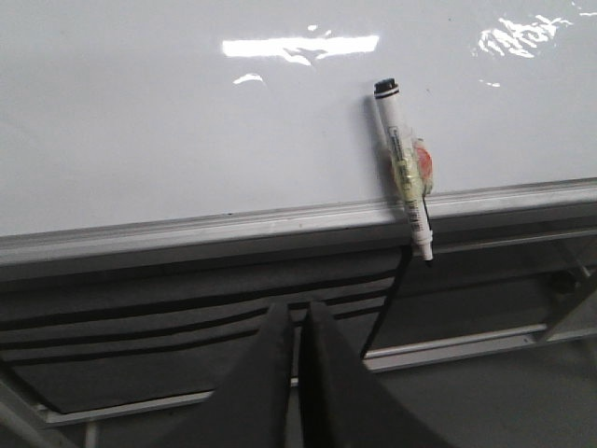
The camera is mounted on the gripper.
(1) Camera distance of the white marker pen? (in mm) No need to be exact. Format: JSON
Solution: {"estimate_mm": 298}
